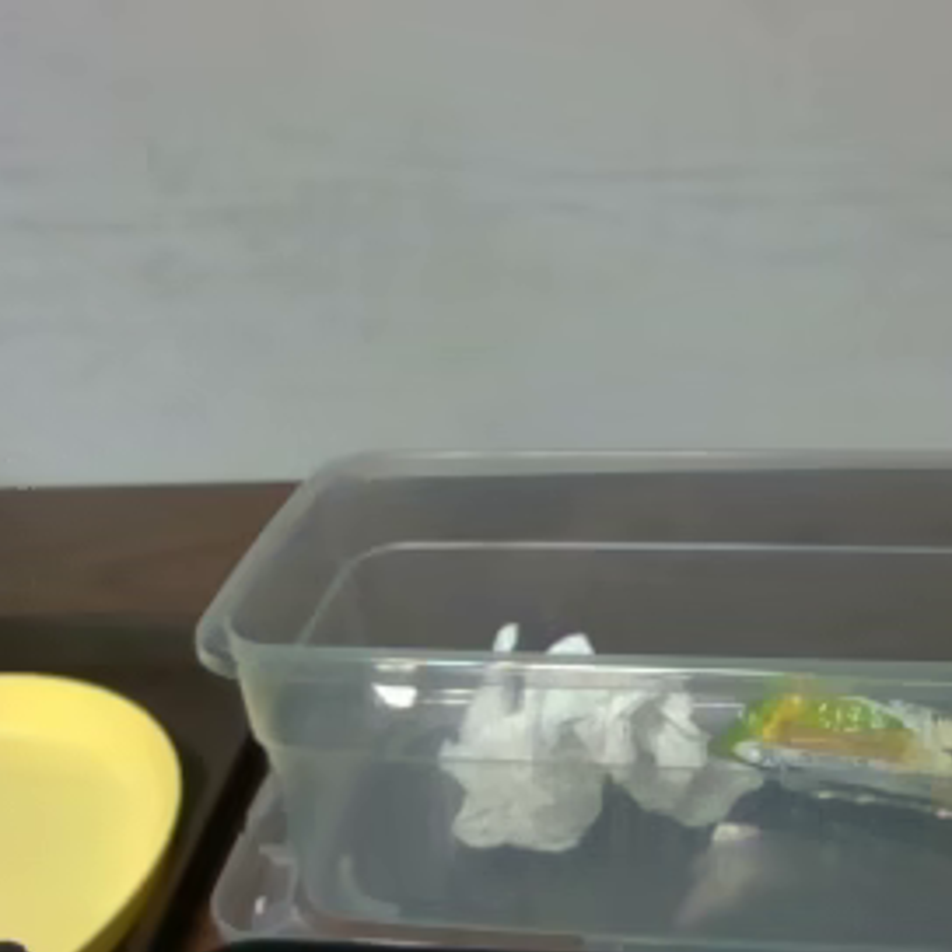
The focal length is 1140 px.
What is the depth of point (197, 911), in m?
0.338
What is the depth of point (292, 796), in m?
0.310
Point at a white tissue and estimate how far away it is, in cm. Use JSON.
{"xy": [544, 736], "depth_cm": 28.5}
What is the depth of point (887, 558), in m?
0.378
